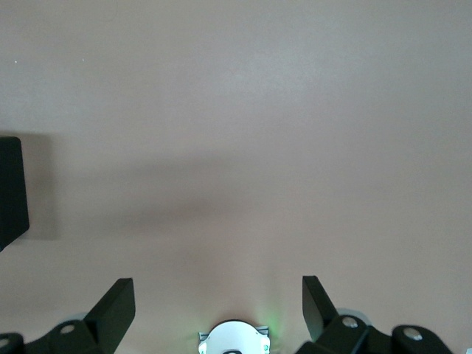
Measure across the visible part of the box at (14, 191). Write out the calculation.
True size ≈ 22.6 cm
Endpoints: (14, 136), (14, 240)
Size in pixels = 240 − 136 = 104 px
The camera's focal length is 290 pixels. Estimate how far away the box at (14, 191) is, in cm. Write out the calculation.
Depth = focal length × true size ÷ size in pixels = 290 × 22.6 ÷ 104 = 63.0 cm
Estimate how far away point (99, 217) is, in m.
0.67
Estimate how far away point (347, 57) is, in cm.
59.4
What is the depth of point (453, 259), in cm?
70.7
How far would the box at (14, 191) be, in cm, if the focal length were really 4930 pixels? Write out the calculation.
Depth = focal length × true size ÷ size in pixels = 4930 × 22.6 ÷ 104 = 1071.3 cm
